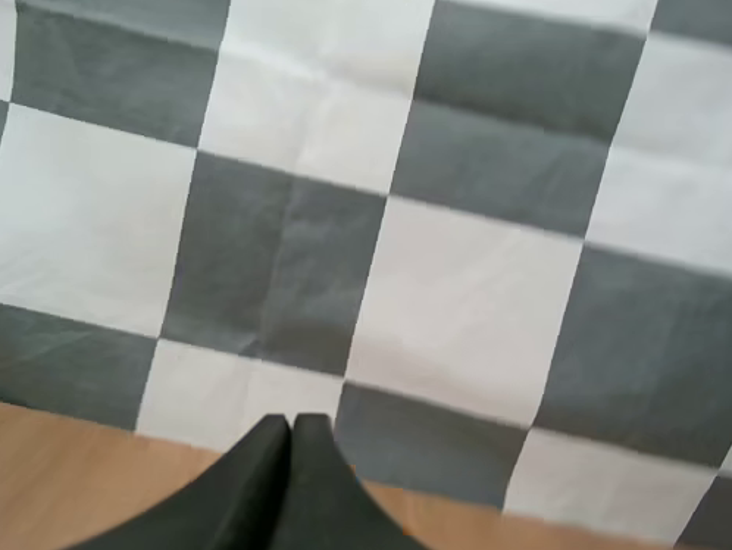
Question: the camera and the surface at (91, 108) more than 60 cm apart?
Answer: nope

Question: What depth does the camera see the surface at (168, 427) at?
Answer: 46.0 cm

Question: Please determine how far apart the surface at (606, 127) and the surface at (168, 427) are.
Answer: 41.7 cm

Question: Work out how far the surface at (335, 156) is from the camera's viewpoint.
Answer: 44.9 cm

Question: Tell me how far it is between the surface at (418, 383) and the surface at (335, 156).
Answer: 19.4 cm

Question: I want to know how far the surface at (199, 465) is from the surface at (91, 108).
Answer: 29.3 cm

Question: what depth is the surface at (199, 465) at
Answer: 43.8 cm

Question: Could you estimate how far the surface at (404, 336) is from the camera?
Answer: 46.4 cm

